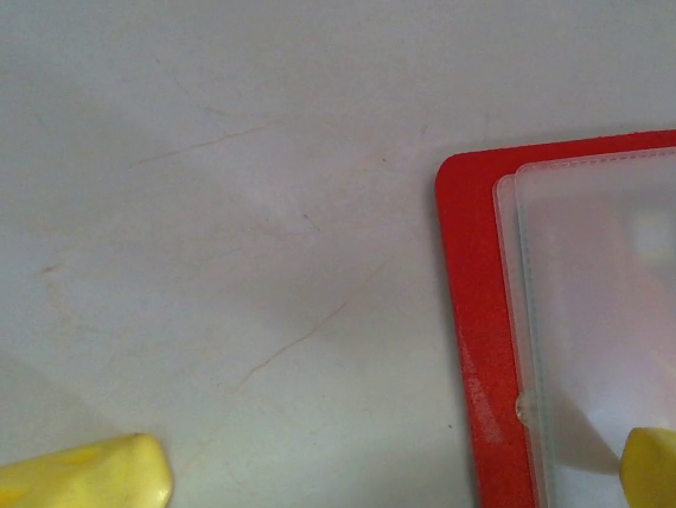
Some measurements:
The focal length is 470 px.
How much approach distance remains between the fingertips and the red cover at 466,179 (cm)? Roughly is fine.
approximately 3 centimetres
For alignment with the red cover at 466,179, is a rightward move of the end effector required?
yes
